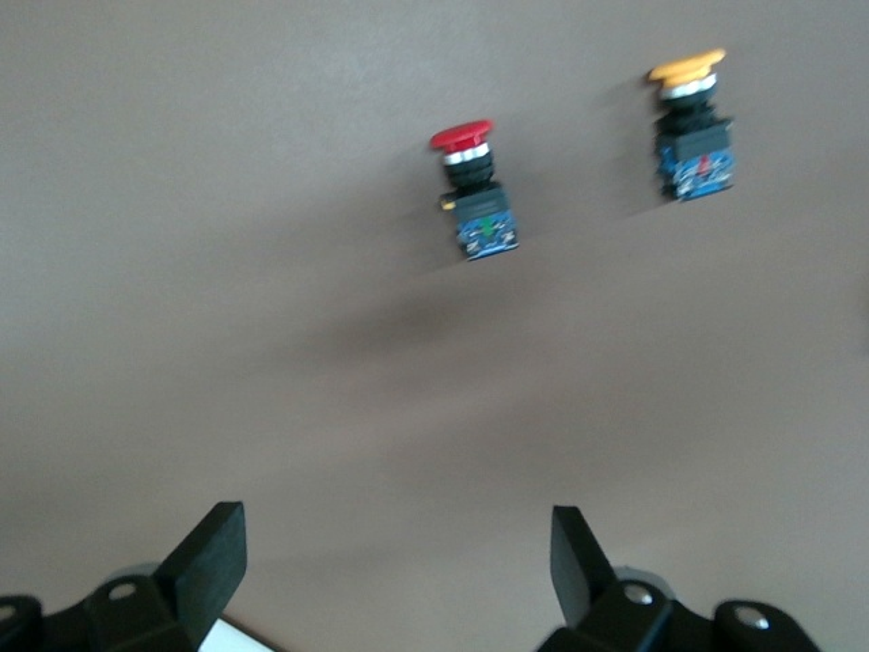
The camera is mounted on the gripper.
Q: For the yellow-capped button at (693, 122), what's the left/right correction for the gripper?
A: 165 mm to the right.
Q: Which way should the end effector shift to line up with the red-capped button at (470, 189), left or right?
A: Right.
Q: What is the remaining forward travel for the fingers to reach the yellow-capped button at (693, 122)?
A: 166 mm.
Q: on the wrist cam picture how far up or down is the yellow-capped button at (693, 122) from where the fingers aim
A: 164 mm up.
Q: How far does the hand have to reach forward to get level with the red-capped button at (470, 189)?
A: 171 mm.
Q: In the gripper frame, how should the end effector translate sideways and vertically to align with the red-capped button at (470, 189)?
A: 32 mm to the right, 125 mm up.
